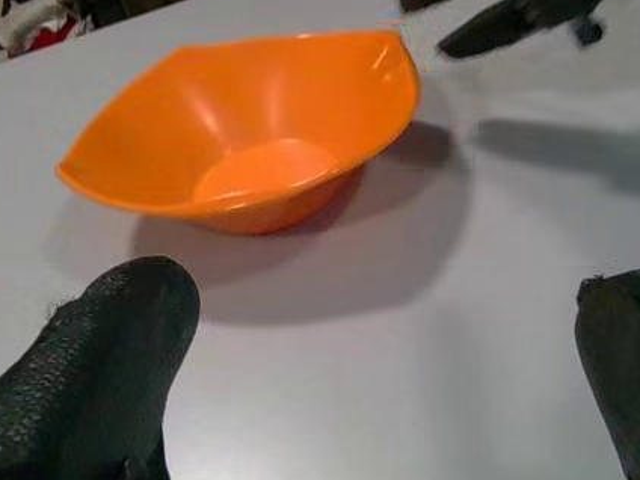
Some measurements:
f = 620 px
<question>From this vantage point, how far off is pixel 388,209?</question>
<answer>32.7 cm.</answer>
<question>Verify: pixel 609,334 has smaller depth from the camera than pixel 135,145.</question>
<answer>Yes.</answer>
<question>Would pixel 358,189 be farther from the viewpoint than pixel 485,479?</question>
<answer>Yes.</answer>
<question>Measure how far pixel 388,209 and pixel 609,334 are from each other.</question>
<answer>24.1 cm.</answer>
